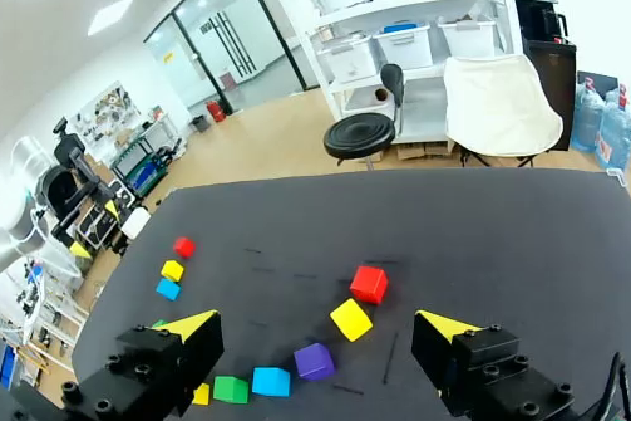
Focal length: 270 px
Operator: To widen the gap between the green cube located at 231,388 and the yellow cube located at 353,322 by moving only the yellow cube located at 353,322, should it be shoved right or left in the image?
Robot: right
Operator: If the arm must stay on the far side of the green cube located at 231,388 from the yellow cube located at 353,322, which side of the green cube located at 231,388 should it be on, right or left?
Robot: left
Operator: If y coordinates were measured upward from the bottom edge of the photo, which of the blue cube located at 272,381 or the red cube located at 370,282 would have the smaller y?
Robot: the blue cube
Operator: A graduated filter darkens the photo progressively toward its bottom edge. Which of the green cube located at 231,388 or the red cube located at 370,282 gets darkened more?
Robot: the green cube
